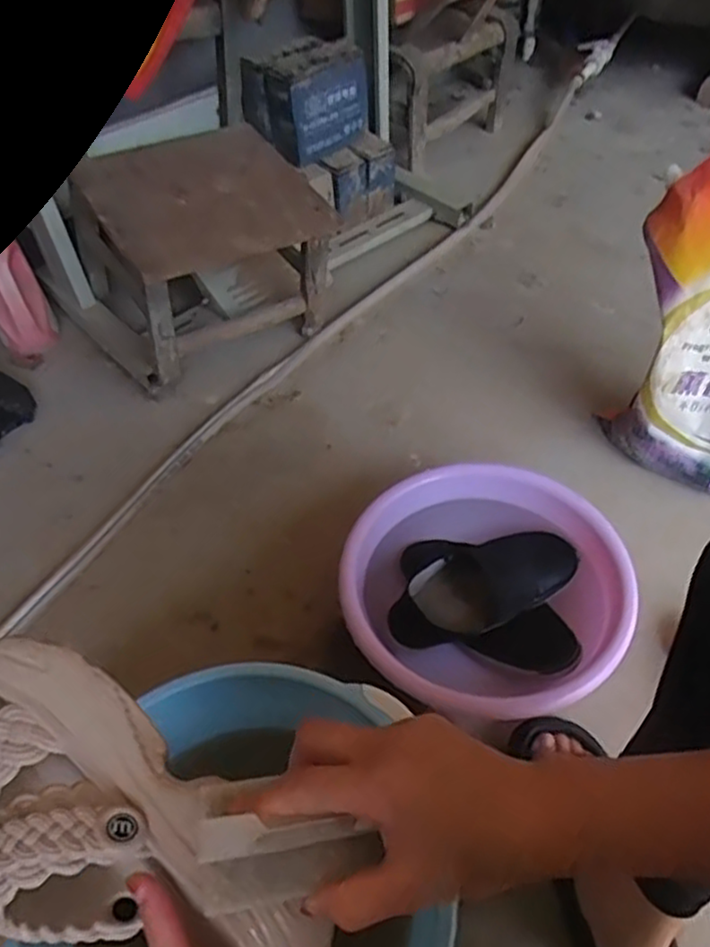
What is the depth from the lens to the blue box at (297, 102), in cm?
139.1
